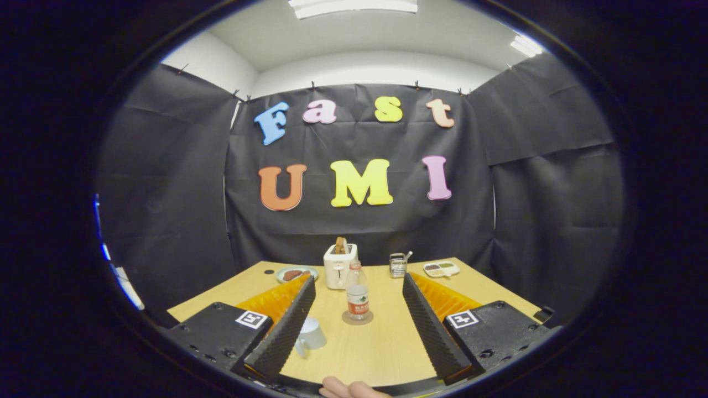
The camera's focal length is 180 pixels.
[request] What depth would a depth sensor at the camera report for the shallow white tray at <441, 268>?
A. 28.4 inches
B. 50.1 inches
[reply] A.
[request] Which has the lower depth value, the bottle at <357, 291> or the small metal holder at <397, 265>?
A. the small metal holder
B. the bottle
[reply] B.
[request] From the camera's point of view, is the pale cup at <311, 334> more than 5 inches away?
A. Yes
B. No
[reply] A.
